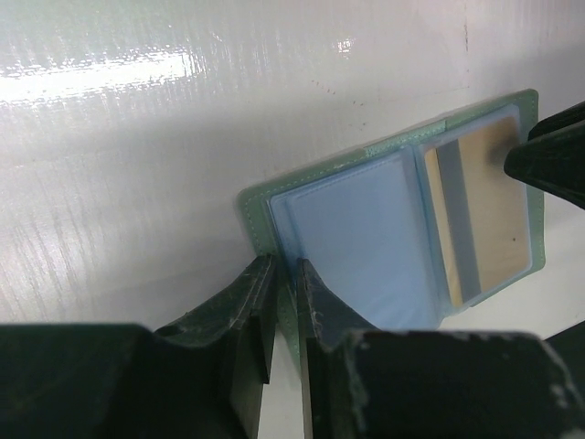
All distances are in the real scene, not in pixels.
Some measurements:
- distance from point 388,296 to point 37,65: 16.6 centimetres
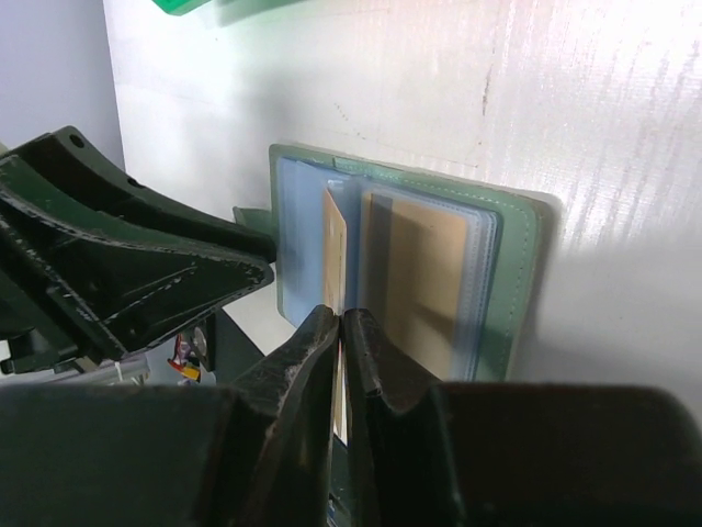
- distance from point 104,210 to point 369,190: 13.5 centimetres
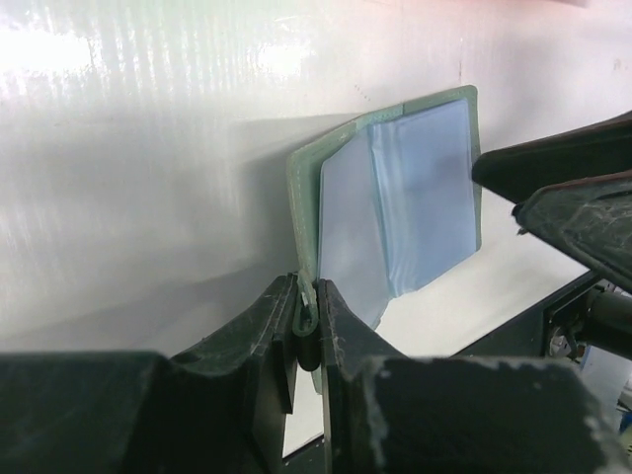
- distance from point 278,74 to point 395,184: 8.0 centimetres
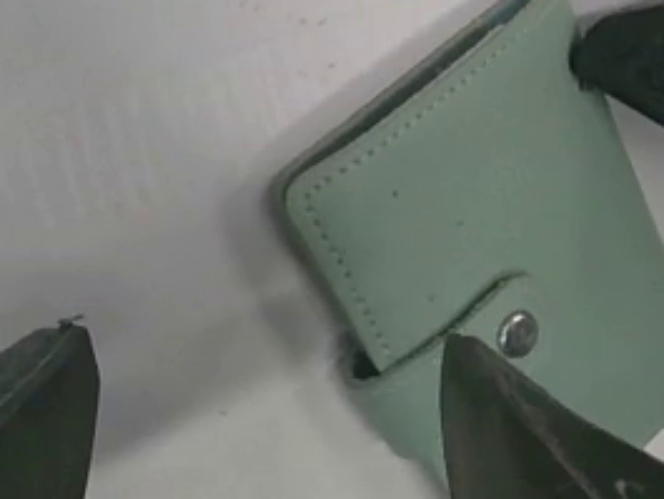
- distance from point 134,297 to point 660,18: 11.4 centimetres
